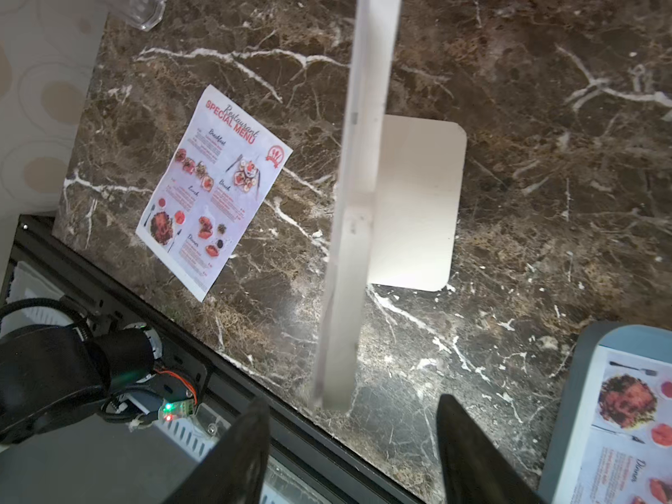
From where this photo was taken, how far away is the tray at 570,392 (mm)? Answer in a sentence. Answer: It's roughly 222 millimetres from the lens.
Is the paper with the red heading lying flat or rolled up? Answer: It is lying flat and unrolled.
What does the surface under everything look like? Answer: Dark brown marble with white veins
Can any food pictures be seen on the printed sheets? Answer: Yes, several
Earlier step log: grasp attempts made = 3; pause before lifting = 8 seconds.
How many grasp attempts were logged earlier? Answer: 3 attempts
